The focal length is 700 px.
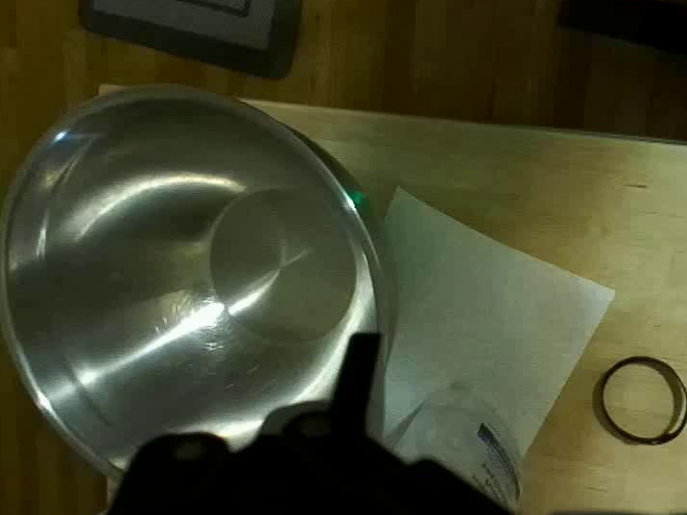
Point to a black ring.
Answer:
[643,401]

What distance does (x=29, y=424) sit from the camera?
1.992m

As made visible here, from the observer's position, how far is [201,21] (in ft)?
5.260

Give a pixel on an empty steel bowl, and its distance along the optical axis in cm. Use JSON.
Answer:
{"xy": [200, 228], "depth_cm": 54.5}

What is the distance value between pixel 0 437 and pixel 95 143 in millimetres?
1863

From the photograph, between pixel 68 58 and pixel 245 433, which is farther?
pixel 68 58

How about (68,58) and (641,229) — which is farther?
(68,58)

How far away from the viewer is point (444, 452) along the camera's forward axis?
0.434 meters

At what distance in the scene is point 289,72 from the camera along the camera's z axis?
153.8cm

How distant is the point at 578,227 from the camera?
0.470 m

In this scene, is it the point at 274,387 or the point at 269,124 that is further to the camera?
the point at 274,387

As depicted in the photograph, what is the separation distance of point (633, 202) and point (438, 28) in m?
1.031

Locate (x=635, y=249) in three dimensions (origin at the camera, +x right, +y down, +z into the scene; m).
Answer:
(0.198, -0.006, 0.458)

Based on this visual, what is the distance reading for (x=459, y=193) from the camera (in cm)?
49.7

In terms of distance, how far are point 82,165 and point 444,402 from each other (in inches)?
11.37

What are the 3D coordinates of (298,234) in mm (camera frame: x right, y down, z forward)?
(-33, -17, 550)

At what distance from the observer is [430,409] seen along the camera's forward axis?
0.512 meters

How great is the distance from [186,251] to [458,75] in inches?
38.64

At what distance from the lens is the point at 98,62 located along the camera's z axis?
1704 mm
